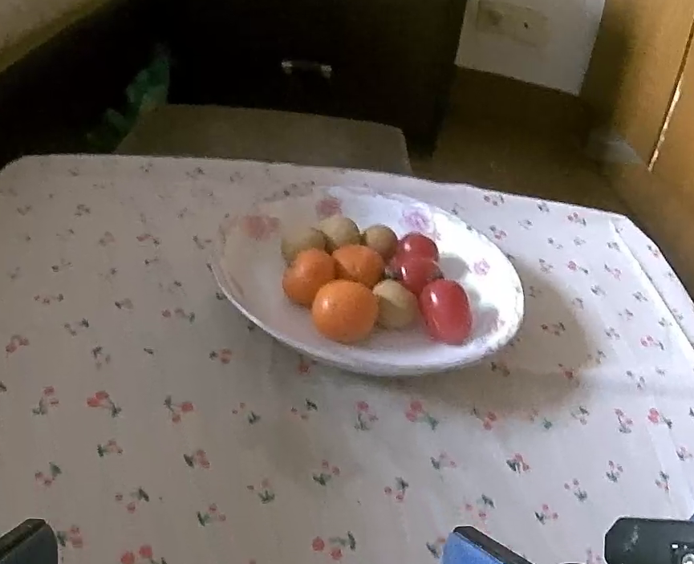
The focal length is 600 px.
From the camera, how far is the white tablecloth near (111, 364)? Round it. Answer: 0.29 meters
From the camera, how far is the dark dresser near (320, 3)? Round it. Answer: 1.01 meters
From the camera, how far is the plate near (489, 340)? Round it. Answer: 0.32 meters
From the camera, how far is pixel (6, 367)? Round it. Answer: 0.27 meters
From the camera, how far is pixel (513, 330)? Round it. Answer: 0.31 meters
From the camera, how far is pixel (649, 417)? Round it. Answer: 0.33 meters
